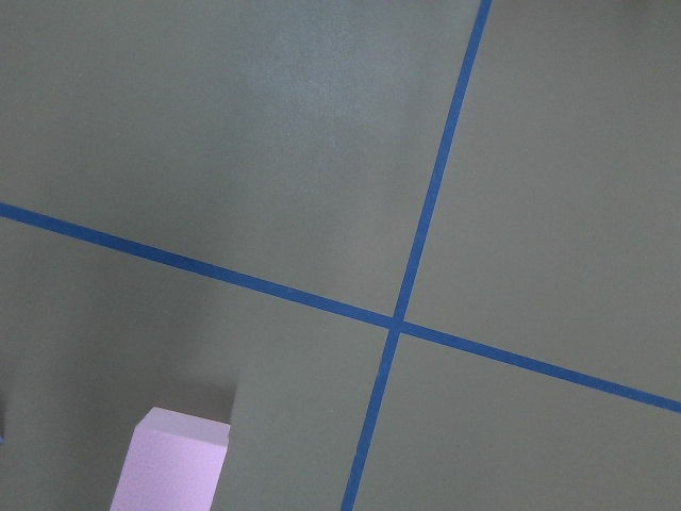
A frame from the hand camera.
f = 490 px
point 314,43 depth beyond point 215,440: 8.5 cm
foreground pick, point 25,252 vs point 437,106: point 25,252
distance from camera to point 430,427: 41.5 cm
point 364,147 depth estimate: 41.8 cm
